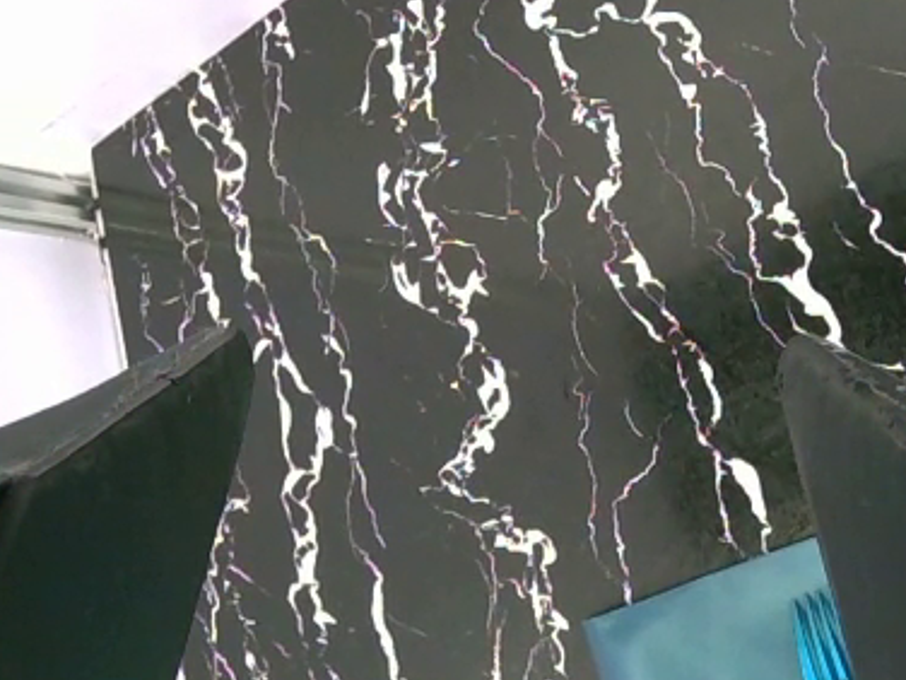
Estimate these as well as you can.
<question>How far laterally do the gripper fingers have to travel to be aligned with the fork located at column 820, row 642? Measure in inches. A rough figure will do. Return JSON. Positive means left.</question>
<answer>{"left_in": -4}</answer>
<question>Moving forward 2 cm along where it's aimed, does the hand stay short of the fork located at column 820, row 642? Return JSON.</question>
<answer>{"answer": true}</answer>
